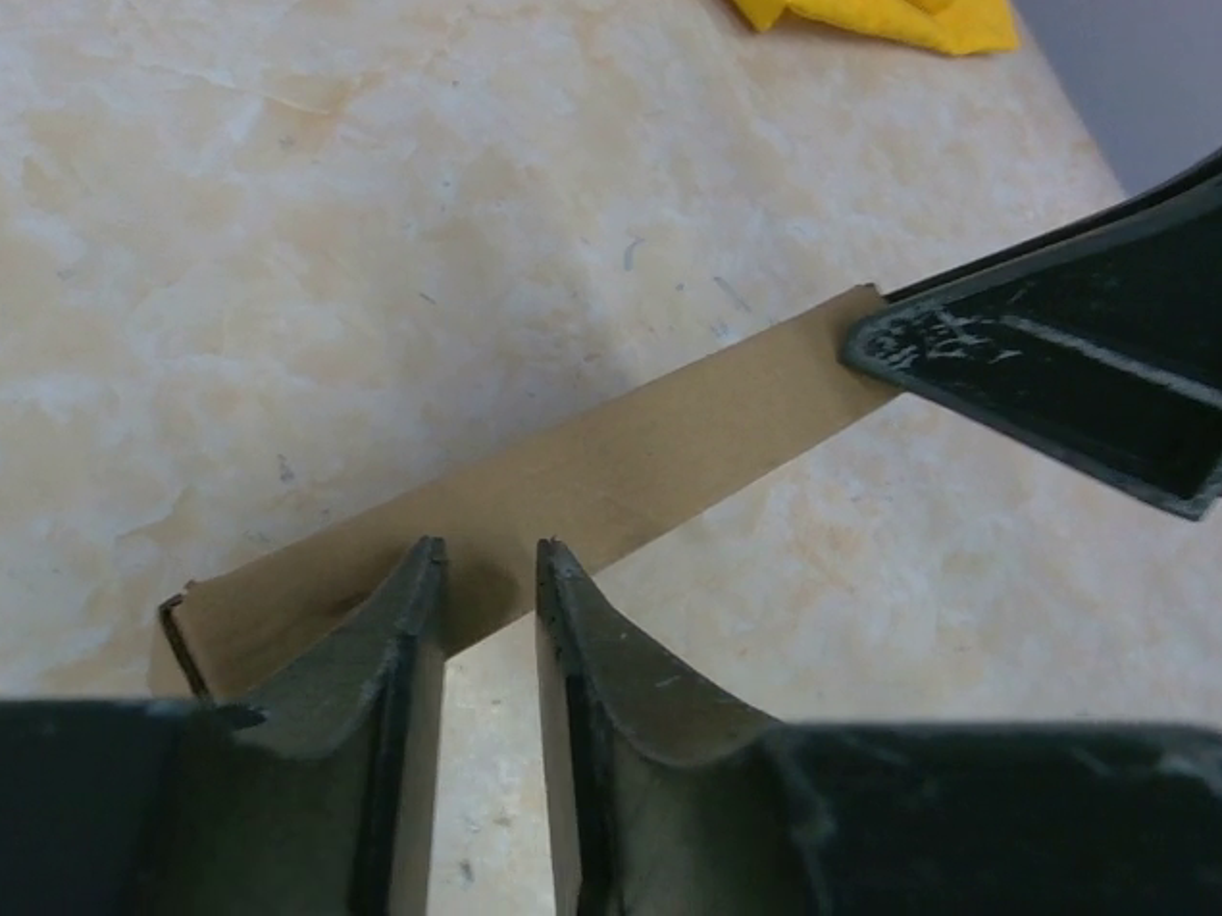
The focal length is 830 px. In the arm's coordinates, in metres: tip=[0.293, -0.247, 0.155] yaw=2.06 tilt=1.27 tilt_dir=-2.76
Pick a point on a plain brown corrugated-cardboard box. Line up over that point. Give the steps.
Plain brown corrugated-cardboard box: at (620, 474)
Where the gripper would land: (478, 568)
Offset right in the picture ~ 0.031 m
Offset up in the picture ~ 0.023 m
Picture right, in the arm's axes = (cos(yaw), sin(yaw)) = (cos(2.06), sin(2.06)) = (-0.470, 0.883)
Picture up, in the arm's axes = (-sin(yaw), cos(yaw)) = (-0.883, -0.470)
Move = offset right * picture right + offset up * picture up = 0.031 * (-0.470, 0.883) + 0.023 * (-0.883, -0.470) = (-0.035, 0.017) m
Target = tip + move = (0.293, -0.247) + (-0.035, 0.017) = (0.258, -0.230) m
Length of the move = sqrt((-0.035)**2 + 0.017**2) = 0.039 m
Lined up to begin with (within 0.02 m)? 0.039 >= 0.02, so no
